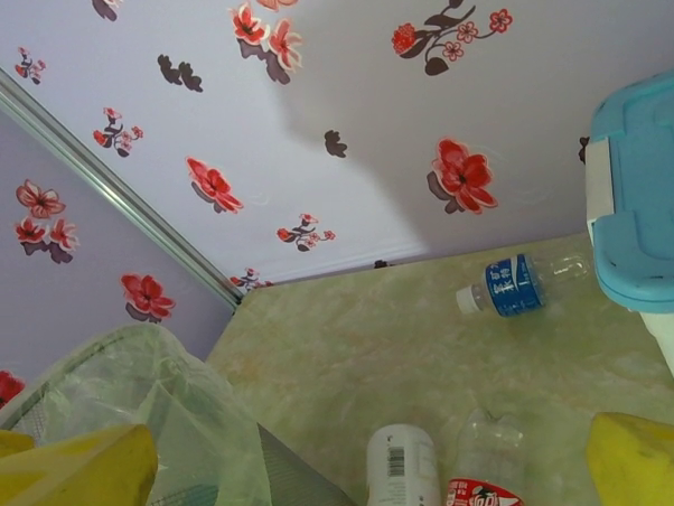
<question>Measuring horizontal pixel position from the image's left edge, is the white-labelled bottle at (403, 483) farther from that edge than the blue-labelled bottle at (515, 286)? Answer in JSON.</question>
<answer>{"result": "no"}</answer>
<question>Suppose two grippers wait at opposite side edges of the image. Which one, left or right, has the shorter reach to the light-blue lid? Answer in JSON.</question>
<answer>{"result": "right"}</answer>
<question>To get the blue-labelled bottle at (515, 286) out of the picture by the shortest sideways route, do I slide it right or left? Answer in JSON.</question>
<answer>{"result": "right"}</answer>
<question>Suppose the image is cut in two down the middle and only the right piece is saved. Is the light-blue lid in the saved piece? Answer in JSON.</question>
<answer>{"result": "yes"}</answer>
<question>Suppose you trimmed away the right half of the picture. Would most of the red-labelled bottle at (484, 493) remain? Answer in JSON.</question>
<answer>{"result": "no"}</answer>
